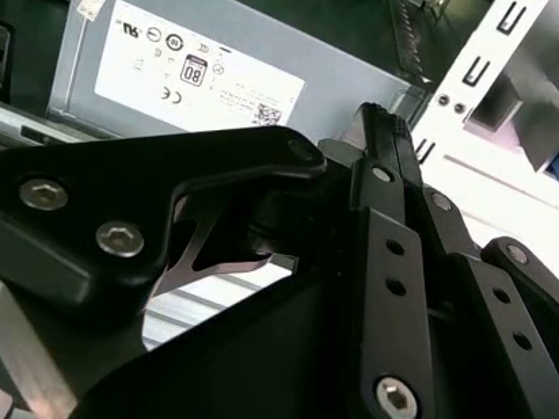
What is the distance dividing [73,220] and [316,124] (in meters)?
0.16

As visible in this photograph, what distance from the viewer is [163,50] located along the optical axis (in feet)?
0.69

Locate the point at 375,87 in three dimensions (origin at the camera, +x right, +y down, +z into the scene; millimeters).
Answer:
(38, -49, 209)

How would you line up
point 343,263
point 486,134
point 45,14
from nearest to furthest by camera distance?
1. point 343,263
2. point 45,14
3. point 486,134

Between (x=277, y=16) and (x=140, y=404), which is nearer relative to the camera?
(x=140, y=404)

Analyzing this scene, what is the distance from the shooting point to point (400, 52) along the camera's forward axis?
231 mm

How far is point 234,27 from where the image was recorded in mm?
203

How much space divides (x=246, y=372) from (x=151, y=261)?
2.0cm

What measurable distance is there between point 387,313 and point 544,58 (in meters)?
0.33

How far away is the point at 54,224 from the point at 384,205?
0.197 ft

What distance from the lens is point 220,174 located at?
0.321 feet

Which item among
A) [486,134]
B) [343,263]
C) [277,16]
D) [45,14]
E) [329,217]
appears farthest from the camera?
[486,134]

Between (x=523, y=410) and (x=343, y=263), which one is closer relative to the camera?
(x=523, y=410)

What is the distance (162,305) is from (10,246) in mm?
472

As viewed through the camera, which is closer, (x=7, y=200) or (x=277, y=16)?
(x=7, y=200)

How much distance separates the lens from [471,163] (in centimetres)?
40.1

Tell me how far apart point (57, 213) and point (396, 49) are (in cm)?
19.3

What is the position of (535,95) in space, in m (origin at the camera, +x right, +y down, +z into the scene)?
(0.179, -0.080, 0.356)

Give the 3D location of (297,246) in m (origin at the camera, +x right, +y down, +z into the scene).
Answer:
(0.004, 0.008, 0.114)

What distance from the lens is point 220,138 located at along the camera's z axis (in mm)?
107

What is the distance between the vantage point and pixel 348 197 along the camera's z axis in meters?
0.11

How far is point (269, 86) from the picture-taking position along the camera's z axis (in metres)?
0.21

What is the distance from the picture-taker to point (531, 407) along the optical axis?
2.70 inches
